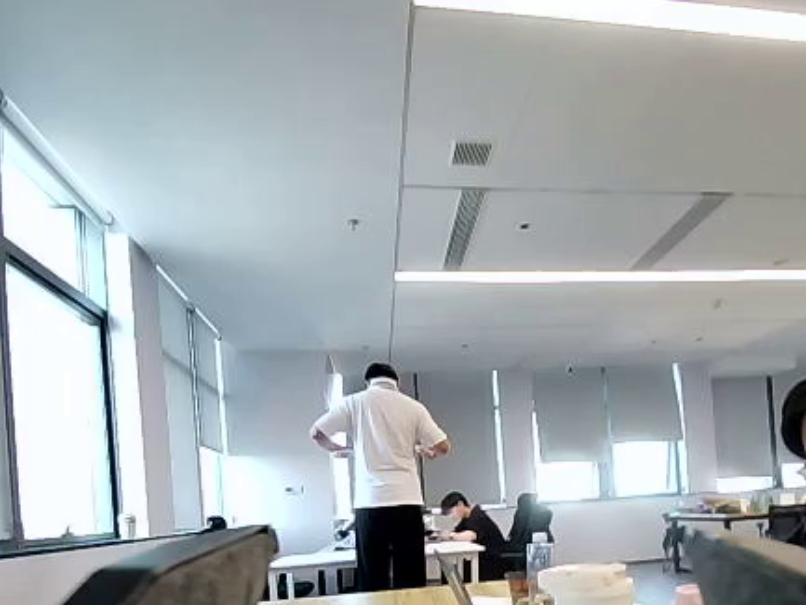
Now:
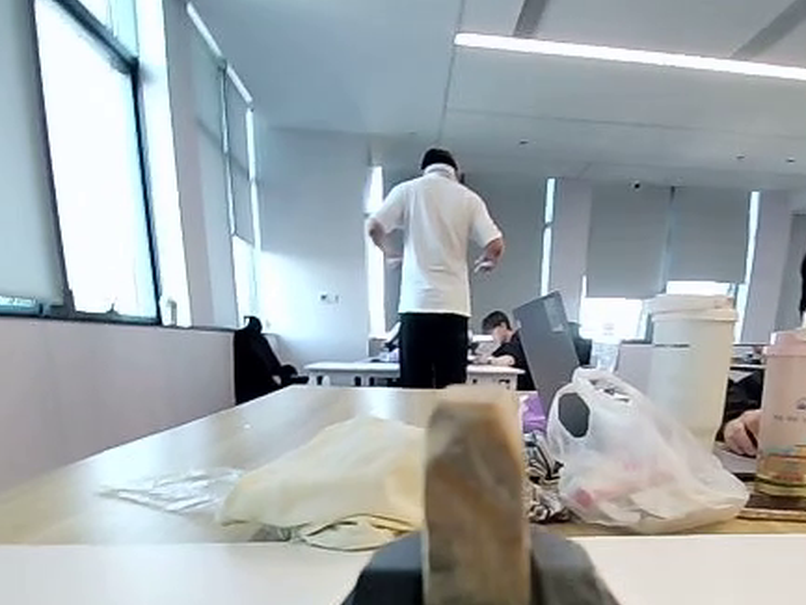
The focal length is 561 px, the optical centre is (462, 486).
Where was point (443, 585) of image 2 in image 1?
moved
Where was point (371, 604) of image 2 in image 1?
on the gripper
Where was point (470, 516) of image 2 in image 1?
moved
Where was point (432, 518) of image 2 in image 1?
moved
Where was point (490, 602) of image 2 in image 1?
moved
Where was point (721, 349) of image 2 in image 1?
out of view
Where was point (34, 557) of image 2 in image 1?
out of view
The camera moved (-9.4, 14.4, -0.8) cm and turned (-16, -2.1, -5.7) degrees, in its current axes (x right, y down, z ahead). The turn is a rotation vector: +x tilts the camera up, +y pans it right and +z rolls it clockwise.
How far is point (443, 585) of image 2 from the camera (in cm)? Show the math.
Same point in image 1: it moved, so can't triangulate
Depth by eye ≈ 6.5 cm
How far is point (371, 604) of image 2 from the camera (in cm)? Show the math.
Same point in image 1: it moves with the camera, so can't triangulate
Depth by eye ≈ 6.9 cm
